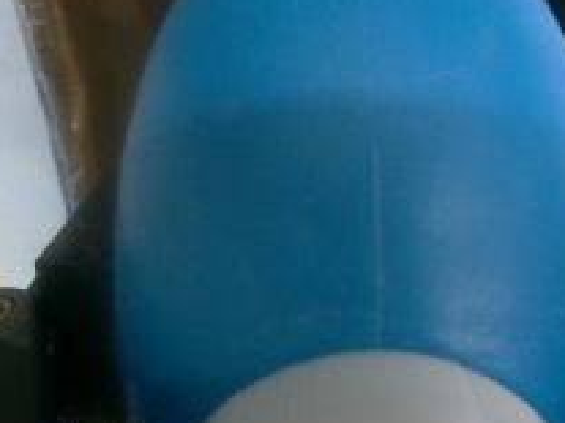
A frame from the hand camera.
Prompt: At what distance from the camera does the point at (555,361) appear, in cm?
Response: 6.8cm

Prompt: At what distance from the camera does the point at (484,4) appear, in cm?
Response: 7.3cm

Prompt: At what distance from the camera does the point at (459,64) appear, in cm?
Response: 6.9cm

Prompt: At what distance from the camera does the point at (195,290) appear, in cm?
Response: 6.7cm

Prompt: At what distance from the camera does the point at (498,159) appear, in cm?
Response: 6.8cm

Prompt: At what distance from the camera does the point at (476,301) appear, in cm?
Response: 6.5cm

